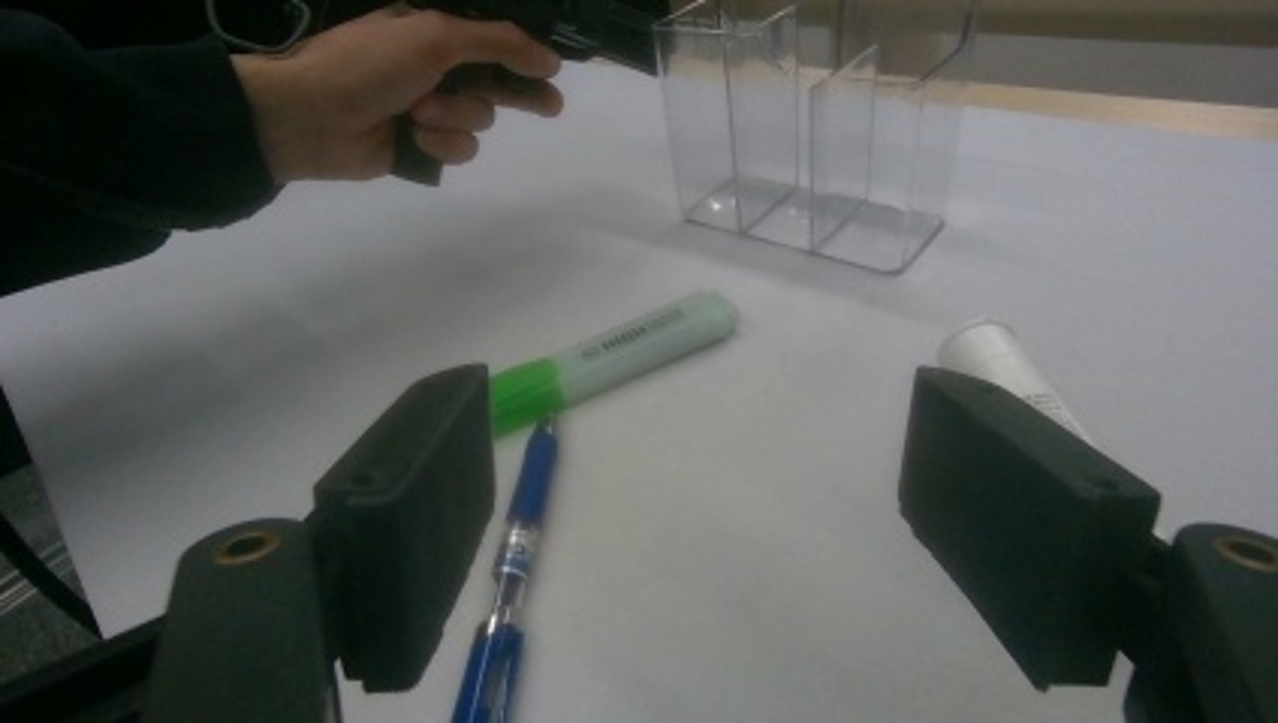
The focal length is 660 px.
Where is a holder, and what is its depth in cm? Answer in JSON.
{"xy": [809, 88], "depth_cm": 26.6}
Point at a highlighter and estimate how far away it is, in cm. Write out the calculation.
Pixel: (538, 387)
Edge pixels: (600, 335), (620, 382)
Span in pixels = √((620 - 600)² + (382 - 335)²) = 51 px
Real span ≈ 2.1 cm
Distance = focal length · real span / span in pixels = 660 · 2.1 / 51 = 27.2 cm
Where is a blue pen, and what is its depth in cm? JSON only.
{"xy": [495, 670], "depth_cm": 17.9}
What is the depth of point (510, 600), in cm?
19.5
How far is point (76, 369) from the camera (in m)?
0.35
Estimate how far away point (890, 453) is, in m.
0.22
